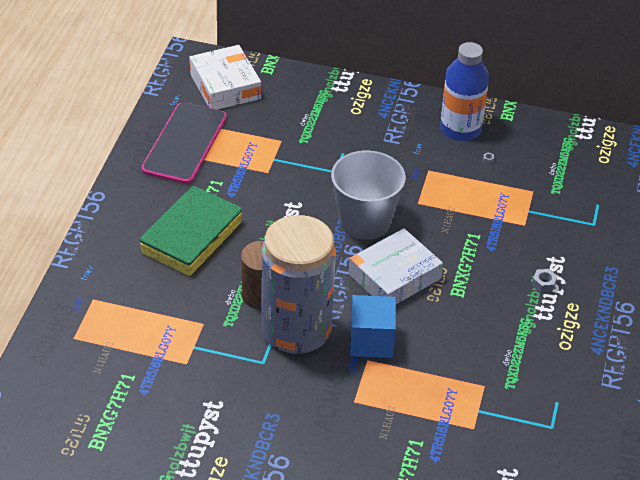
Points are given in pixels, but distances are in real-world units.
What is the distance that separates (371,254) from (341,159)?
0.417 feet

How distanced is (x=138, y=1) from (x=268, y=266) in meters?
1.689

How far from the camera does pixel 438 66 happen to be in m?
2.453

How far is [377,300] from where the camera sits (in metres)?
1.833

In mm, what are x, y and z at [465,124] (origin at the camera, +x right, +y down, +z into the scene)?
(188, -149, 2083)

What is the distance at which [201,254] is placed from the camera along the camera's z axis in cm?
192.0

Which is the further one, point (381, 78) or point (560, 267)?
point (381, 78)

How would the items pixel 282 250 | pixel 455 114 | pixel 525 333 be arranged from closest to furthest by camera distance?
pixel 282 250 → pixel 525 333 → pixel 455 114

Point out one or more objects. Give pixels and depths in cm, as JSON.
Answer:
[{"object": "sponge", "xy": [191, 230], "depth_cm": 193.8}]

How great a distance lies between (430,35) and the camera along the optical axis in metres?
2.416

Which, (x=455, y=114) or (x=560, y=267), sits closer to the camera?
(x=560, y=267)

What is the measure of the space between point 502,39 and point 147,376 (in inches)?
34.15

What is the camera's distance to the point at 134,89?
3.131 metres

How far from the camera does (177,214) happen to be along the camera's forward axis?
1956 mm

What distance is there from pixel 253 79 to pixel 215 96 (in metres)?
0.057

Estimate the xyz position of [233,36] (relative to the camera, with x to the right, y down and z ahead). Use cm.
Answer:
(-13.5, -31.8, 251.7)

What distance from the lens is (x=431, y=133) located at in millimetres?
2112

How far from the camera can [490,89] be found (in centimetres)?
245.8
